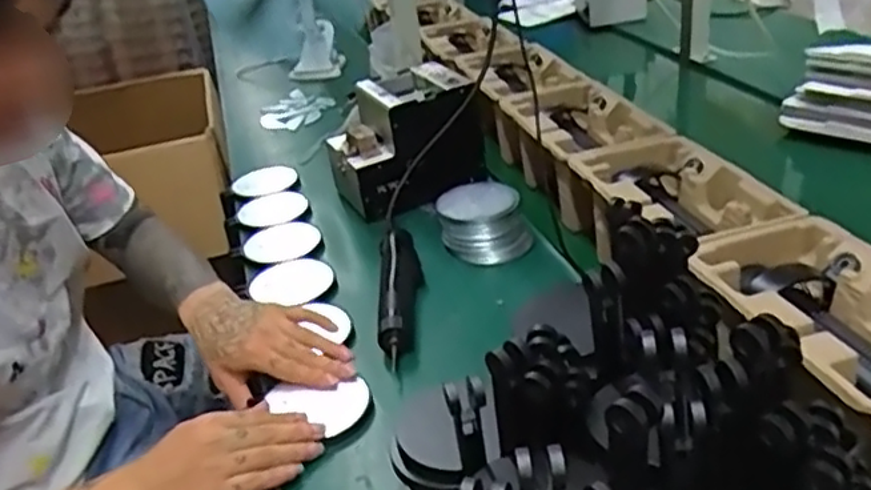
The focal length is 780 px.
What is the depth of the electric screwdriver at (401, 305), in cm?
83.9
